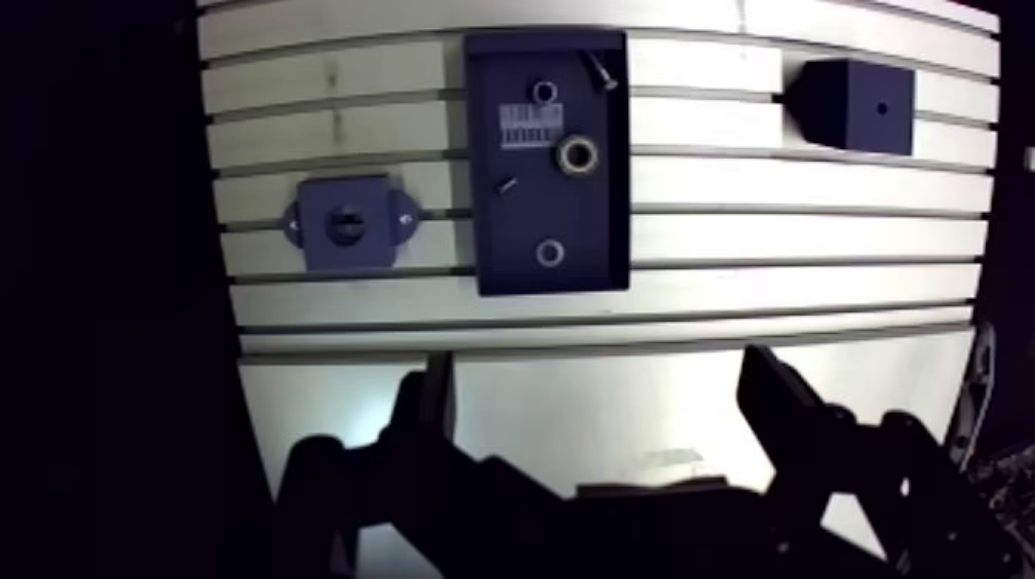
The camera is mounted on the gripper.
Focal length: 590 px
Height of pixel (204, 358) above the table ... 5.3 centimetres
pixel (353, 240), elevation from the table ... 1.6 centimetres
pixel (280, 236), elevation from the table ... 0.0 centimetres
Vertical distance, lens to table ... 48.7 centimetres
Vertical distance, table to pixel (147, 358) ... 12.8 centimetres
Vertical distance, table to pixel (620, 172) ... 2.1 centimetres
